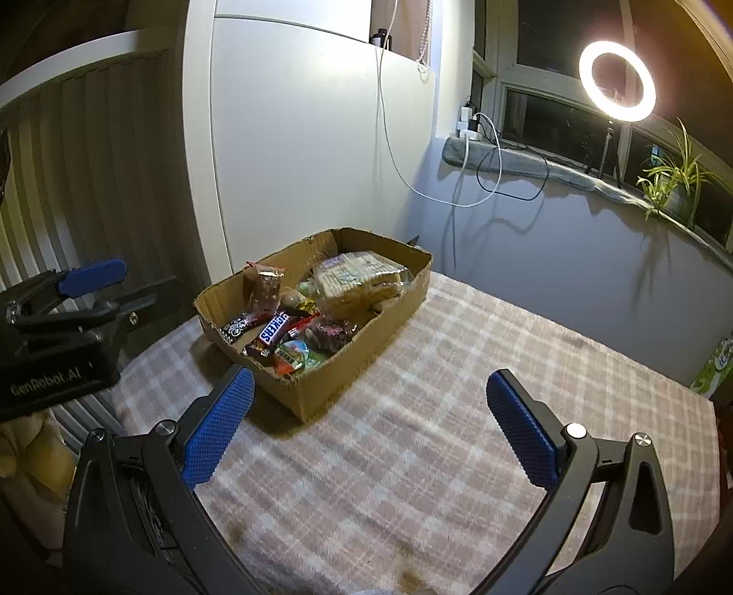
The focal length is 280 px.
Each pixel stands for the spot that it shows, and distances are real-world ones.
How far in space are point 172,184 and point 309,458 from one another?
0.394 m

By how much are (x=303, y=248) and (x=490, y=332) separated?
275 mm

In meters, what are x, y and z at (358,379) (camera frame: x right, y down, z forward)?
(-0.009, 0.089, 0.268)

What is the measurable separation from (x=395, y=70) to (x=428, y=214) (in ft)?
1.471

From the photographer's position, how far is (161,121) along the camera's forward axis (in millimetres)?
266

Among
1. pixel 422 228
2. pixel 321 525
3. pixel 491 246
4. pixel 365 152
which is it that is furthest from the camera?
pixel 422 228

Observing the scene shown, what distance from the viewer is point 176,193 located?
0.317 m

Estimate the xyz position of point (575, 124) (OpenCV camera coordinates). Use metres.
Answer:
(0.990, -0.785, 0.898)

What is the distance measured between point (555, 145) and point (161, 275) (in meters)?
1.577

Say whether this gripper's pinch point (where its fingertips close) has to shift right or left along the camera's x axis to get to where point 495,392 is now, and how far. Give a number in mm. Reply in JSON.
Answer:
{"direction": "right", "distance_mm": 47}

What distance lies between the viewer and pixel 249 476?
173 millimetres

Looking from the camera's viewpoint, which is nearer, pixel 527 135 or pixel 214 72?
pixel 214 72

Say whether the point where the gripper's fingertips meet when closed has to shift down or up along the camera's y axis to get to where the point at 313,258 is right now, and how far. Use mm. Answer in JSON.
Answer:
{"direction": "up", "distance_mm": 81}

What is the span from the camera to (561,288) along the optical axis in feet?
2.143

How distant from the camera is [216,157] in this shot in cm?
28.5

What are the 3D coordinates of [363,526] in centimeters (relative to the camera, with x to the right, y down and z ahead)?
(-0.3, 17.0, 15.0)

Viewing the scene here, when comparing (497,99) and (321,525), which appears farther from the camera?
(497,99)

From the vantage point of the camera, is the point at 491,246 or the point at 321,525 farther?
the point at 491,246

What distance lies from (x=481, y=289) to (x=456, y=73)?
697mm

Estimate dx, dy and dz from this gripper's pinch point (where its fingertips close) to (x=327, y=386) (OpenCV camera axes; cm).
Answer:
(-3.4, 4.4, 9.6)

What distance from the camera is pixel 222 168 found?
0.983ft

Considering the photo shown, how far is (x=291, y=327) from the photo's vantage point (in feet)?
0.960

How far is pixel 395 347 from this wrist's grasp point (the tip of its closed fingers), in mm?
182

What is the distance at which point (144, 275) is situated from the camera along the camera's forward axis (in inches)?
14.01

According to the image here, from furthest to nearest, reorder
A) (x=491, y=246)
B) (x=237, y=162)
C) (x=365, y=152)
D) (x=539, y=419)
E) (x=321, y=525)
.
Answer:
(x=491, y=246)
(x=365, y=152)
(x=237, y=162)
(x=321, y=525)
(x=539, y=419)

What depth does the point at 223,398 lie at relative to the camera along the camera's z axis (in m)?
0.079

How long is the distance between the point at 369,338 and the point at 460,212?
628 millimetres
